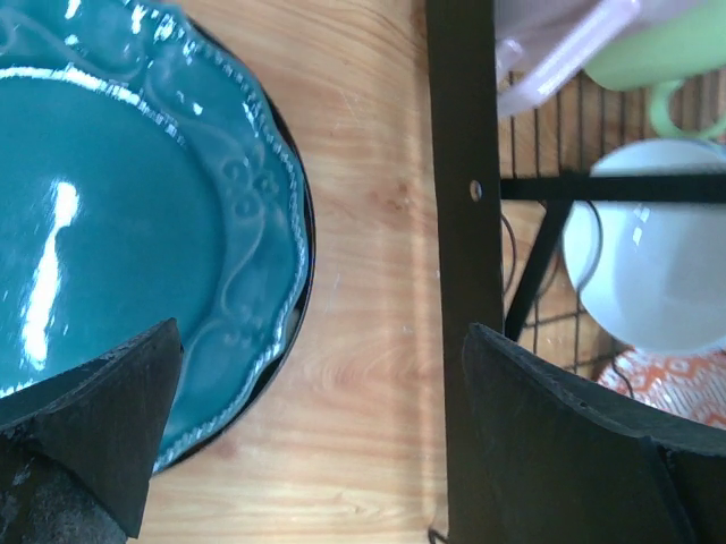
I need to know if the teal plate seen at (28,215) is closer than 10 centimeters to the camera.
no
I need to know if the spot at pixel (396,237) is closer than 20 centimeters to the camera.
no
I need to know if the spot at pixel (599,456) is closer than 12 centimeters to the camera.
yes
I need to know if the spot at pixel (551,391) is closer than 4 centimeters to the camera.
no
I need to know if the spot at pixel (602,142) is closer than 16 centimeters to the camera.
no
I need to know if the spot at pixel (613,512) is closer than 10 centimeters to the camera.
yes
